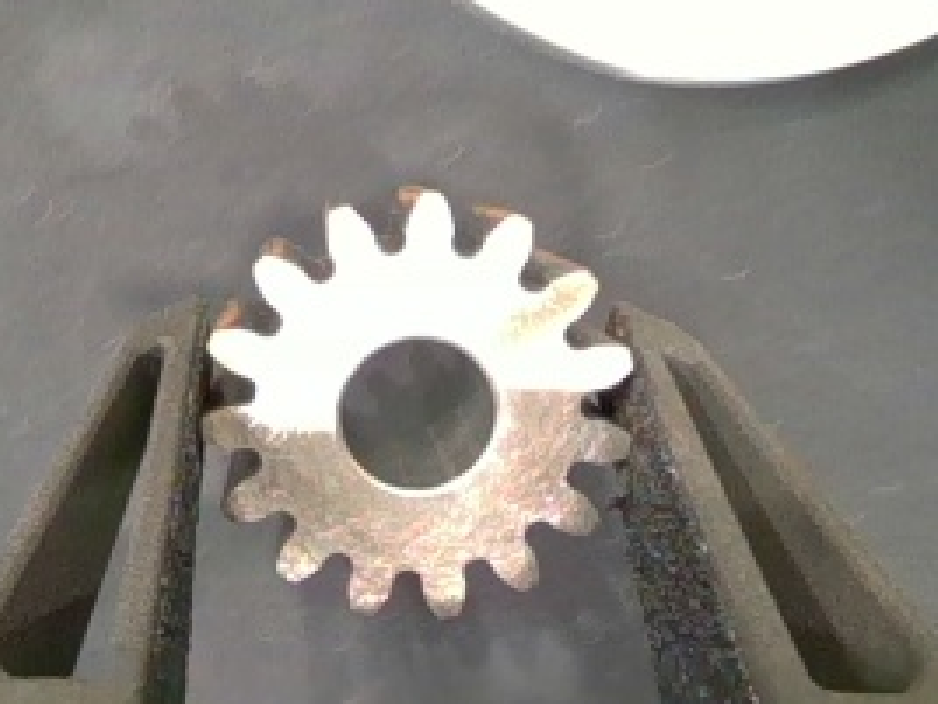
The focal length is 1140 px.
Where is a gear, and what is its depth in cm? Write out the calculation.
Pixel: (421, 292)
Edges: (402, 572), (432, 195)
Size in the image = √((432 - 402)² + (572 - 195)²) = 378 px
True size ≈ 3.6 cm
Depth = focal length × true size / size in the image = 1140 × 3.6 / 378 = 10.9 cm
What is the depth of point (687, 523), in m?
0.094
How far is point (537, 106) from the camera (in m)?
0.176
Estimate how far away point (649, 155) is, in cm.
17.7
